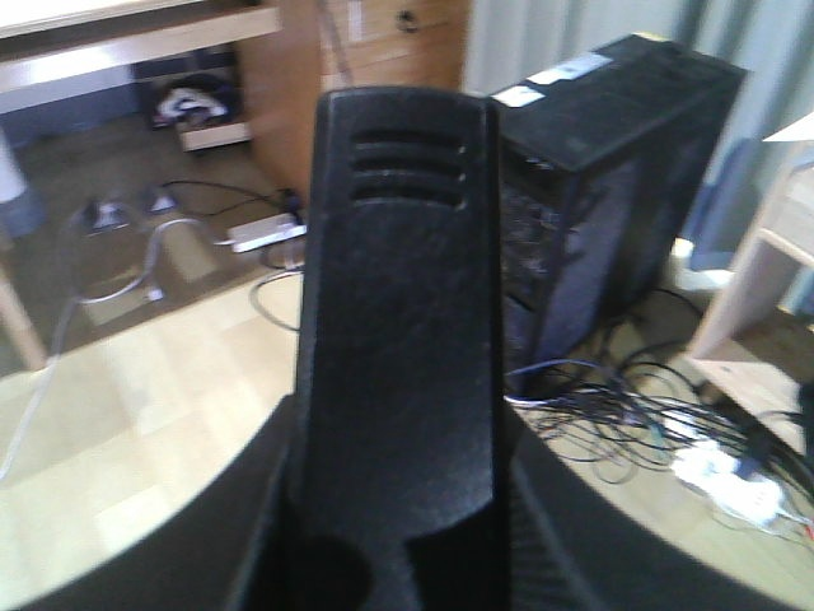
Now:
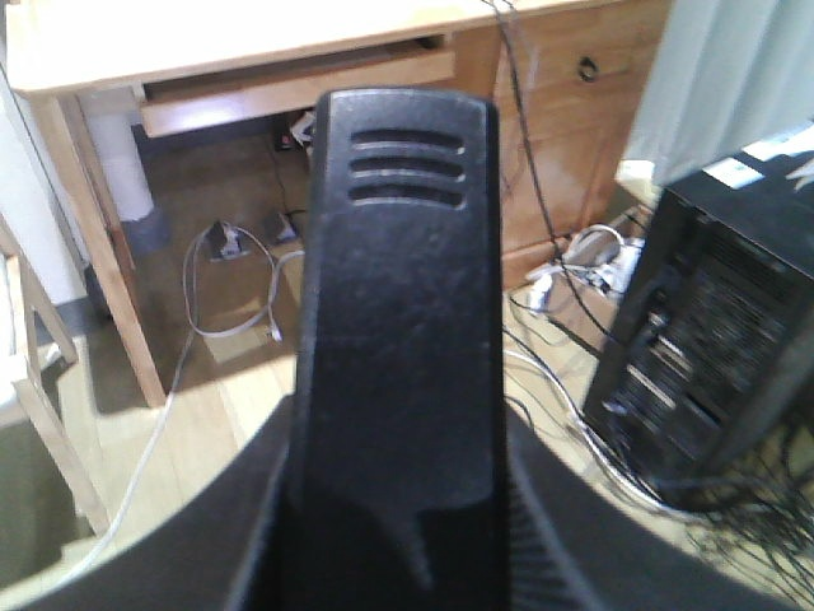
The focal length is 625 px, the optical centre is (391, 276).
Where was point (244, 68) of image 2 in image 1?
[72, 28]
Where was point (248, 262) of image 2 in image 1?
[125, 234]
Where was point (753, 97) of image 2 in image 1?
[572, 44]
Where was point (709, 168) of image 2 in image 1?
[498, 94]
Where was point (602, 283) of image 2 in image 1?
hidden
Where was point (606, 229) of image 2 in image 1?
hidden
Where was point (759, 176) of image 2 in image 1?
[541, 96]
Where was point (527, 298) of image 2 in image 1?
hidden
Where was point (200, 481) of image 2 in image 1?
[84, 428]
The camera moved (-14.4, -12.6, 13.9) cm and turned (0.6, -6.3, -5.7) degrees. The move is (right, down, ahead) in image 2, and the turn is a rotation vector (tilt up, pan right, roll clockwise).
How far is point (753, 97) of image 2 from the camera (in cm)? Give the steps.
In image 1: (572, 44)
Lens distortion: small
Without the rotation = (572, 44) rotated by (-0.6, 6.3, 5.7) degrees = (671, 65)
Shift in x = 671 − 753 = -82 px
Pixels from centre = 671 − 391 = 280 px
Depth = (focal length × move right − pixels from centre × move ahead) / shift = (625 × (-14.4) − 280 × 13.9) / (-82) = (-9000 − 3892) / (-82) = -12892 / (-82) = 157.2 cm
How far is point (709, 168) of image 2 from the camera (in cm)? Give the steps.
In image 1: (498, 94)
Lens distortion: small
Without the rotation = (498, 94) rotated by (-0.6, 6.3, 5.7) degrees = (588, 112)
Shift in x = 588 − 709 = -121 px
Pixels from centre = 588 − 391 = 197 px
Depth = (focal length × move right − pixels from centre × move ahead) / shift = (625 × (-14.4) − 197 × 13.9) / (-121) = (-9000 − 2738.3) / (-121) = -11738.3 / (-121) = 97.0 cm
